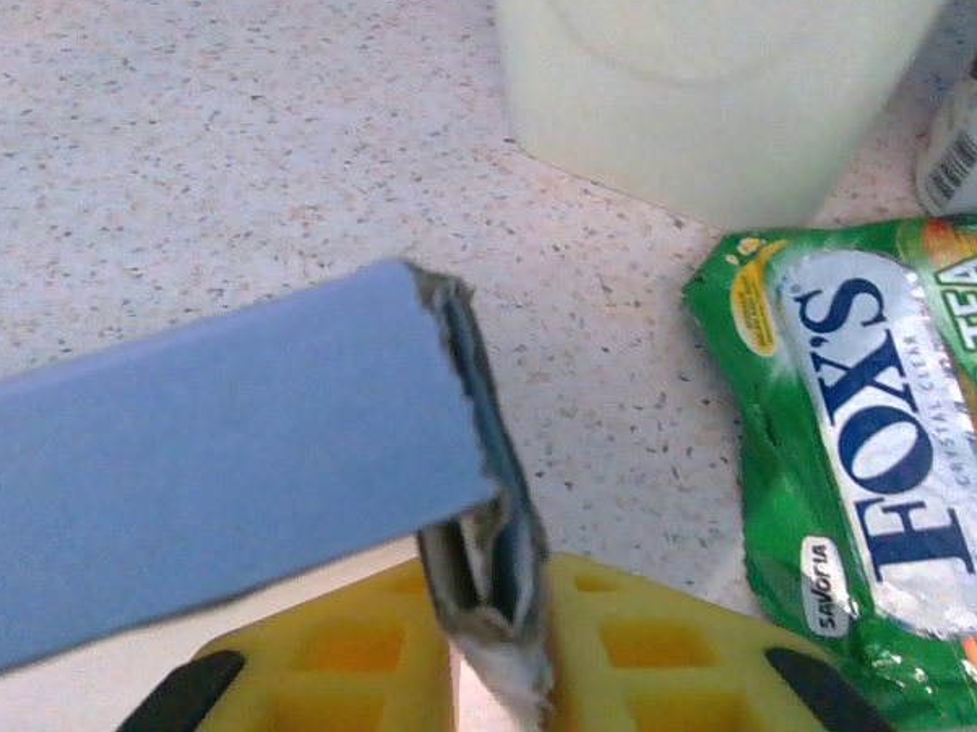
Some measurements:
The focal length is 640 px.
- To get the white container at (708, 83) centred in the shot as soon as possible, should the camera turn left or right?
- right
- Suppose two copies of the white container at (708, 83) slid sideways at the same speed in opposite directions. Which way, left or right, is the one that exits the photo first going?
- right
